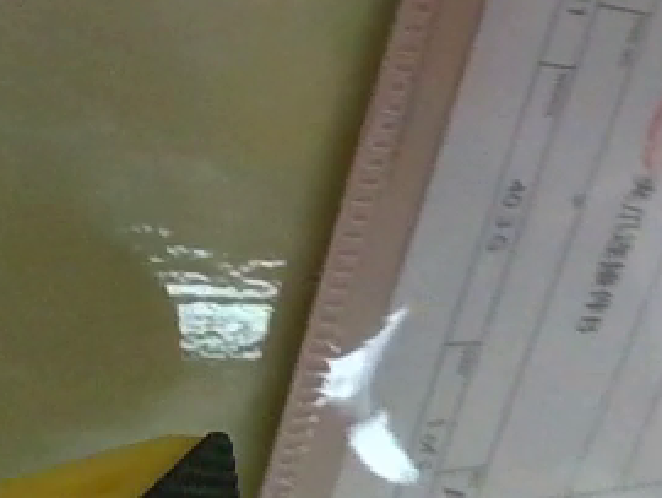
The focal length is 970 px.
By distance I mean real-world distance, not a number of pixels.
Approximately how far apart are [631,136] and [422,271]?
2.9 centimetres

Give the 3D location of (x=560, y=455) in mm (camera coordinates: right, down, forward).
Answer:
(33, 29, 138)

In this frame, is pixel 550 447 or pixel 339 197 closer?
pixel 339 197

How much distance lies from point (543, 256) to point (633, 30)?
3.0 centimetres

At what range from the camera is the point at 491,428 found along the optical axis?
12.9 cm

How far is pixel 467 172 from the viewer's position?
104mm

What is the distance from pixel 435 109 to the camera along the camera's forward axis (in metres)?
0.098

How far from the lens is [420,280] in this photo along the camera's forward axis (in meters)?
0.111

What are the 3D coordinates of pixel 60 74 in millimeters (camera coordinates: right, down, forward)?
(-22, -15, 84)

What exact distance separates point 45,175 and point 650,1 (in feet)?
0.209

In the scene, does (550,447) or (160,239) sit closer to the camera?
(160,239)

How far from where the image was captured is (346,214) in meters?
0.102

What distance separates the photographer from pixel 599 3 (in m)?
0.098

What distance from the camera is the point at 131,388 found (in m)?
0.105

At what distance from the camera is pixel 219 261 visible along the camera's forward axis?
100mm

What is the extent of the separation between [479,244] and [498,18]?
0.028 m

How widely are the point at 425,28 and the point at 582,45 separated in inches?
0.76

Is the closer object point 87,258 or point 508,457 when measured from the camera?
point 87,258

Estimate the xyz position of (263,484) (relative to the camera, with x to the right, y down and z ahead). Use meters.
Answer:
(-0.007, 0.027, 0.120)

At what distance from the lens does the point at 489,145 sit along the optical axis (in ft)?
0.339

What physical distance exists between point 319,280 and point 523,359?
0.109ft
